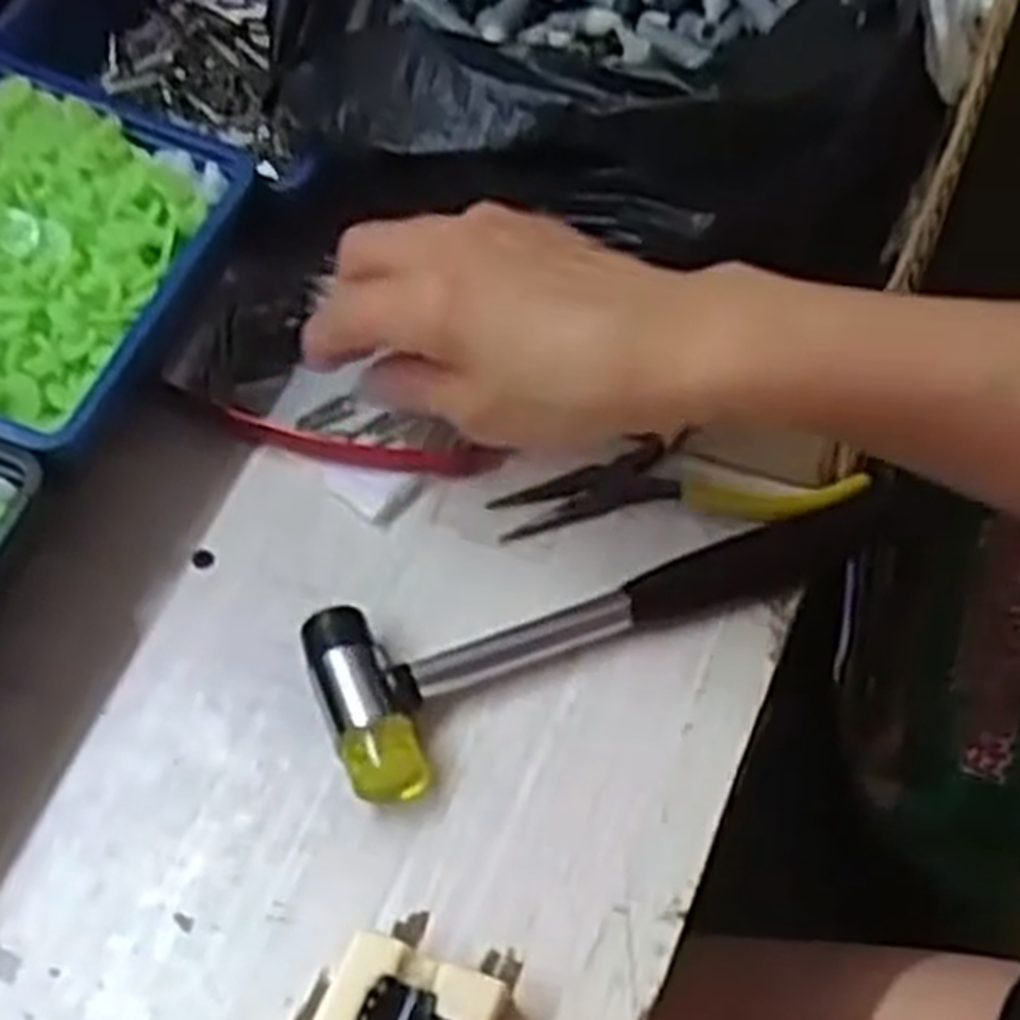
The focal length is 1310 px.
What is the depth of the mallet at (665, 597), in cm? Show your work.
Opposite edges: (306, 666), (893, 519)
Physical span: about 19.5 cm
Span in pixels = sqrt((893 - 306)^2 + (666 - 519)^2) = 605 px
Depth = focal length * physical span / span in pixels = 1310 * 19.5 / 605 = 42.2 cm
